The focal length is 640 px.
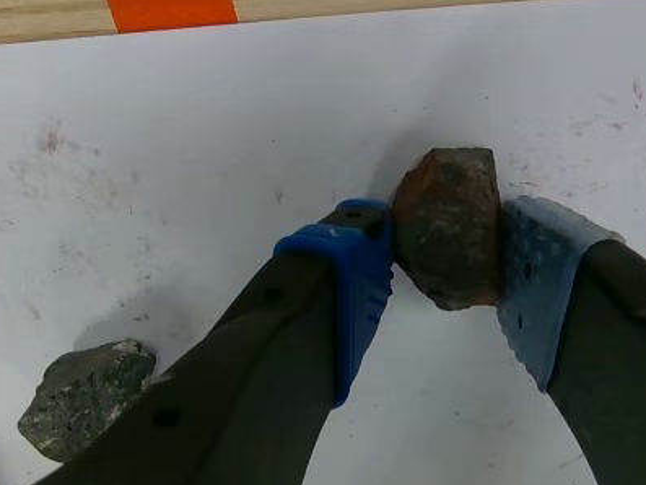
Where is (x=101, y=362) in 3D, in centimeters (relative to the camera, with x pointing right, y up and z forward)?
(-4.1, -2.3, 12.6)

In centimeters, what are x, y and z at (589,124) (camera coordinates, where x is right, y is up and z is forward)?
(4.5, 2.0, 10.4)

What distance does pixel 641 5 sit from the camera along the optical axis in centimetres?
9.4

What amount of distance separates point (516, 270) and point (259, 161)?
53 mm

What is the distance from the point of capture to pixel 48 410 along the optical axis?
12.4cm

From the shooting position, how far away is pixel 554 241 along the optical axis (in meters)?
0.108

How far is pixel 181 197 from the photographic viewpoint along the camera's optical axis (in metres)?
0.121

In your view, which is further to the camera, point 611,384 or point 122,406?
point 122,406

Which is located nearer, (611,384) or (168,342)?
(611,384)

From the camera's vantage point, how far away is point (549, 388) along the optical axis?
12.0 centimetres

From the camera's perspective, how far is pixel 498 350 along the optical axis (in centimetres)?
12.8

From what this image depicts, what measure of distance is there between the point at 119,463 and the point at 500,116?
76 mm

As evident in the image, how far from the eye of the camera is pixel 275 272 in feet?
0.357

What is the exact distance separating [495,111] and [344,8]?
0.030 meters

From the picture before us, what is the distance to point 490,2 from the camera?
0.097 m

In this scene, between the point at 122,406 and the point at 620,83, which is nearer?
the point at 620,83

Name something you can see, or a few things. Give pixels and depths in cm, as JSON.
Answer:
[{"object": "white paper", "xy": [191, 153], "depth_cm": 11.7}, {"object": "grey mineral", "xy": [83, 397], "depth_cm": 12.4}]

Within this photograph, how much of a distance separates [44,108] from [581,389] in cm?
10.6
